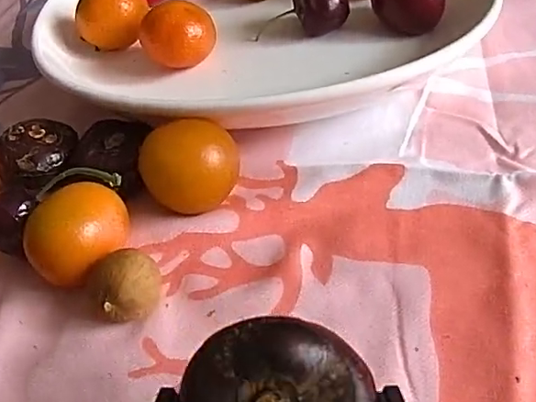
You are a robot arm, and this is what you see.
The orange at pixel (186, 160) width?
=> 3.8 cm
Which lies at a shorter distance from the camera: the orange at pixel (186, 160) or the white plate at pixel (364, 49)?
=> the orange
